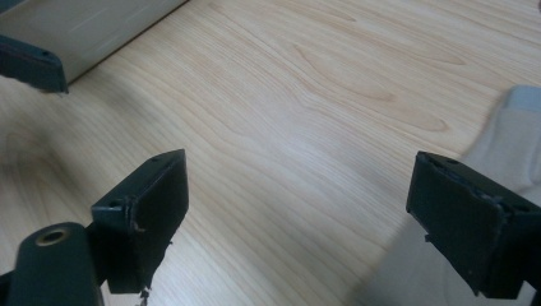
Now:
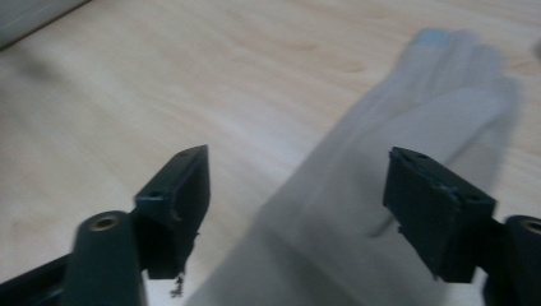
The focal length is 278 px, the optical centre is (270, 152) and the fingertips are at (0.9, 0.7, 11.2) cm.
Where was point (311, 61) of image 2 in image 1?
[391, 115]
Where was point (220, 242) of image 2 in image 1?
out of view
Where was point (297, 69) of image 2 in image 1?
[377, 124]
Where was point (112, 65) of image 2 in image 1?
[181, 107]
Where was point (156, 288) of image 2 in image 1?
out of view
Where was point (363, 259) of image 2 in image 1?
out of view
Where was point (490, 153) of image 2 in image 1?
out of view
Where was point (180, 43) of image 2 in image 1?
[247, 85]
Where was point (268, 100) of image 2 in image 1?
[347, 161]
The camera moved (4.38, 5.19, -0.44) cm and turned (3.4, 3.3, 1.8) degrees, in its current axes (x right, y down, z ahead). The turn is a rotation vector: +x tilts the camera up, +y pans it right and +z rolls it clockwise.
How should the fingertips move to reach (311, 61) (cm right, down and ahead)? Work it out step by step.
Same point in image 1: (391, 115)
Lens distortion: small
Without the rotation = (391, 115) rotated by (-3.4, -3.3, -1.8) degrees = (371, 129)
Parallax in y = 129 − 61 = 68 px
Pixels from centre = 129 − 152 = -23 px
Depth = (focal length × move down − pixels from centre × move ahead) ÷ parallax = (278 × 5.19 − (-23) × (-0.44)) ÷ 68 = (1442.82 − 10.12) ÷ 68 = 1432.7 ÷ 68 = 21.1 cm
Right of the camera = (x − centre x) × depth ÷ focal length = (311 − 270) × 21.1 ÷ 278 = 3.1 cm
Down from the camera = (y − centre y) × depth ÷ focal length = (61 − 152) × 21.1 ÷ 278 = -6.9 cm
Offset = (right, down, depth) − fingertips = (3.1, -6.9, 21.1) − (0.9, 0.7, 11.2) = (2.2, -7.6, 9.9) cm
Is that point where the fingertips would close? no
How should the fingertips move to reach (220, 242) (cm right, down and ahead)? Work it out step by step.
Same point in image 1: out of view, so can't triangulate
Depth by eye ≈ 14.6 cm
Right of the camera = (x − centre x) × depth ÷ focal length = (220 − 270) × 14.6 ÷ 278 = -2.6 cm
Down from the camera = (y − centre y) × depth ÷ focal length = (242 − 152) × 14.6 ÷ 278 = 4.7 cm
Offset = (right, down, depth) − fingertips = (-2.6, 4.7, 14.6) − (0.9, 0.7, 11.2) = (-3.5, 4.0, 3.4) cm
Is that point where the fingertips would close? no
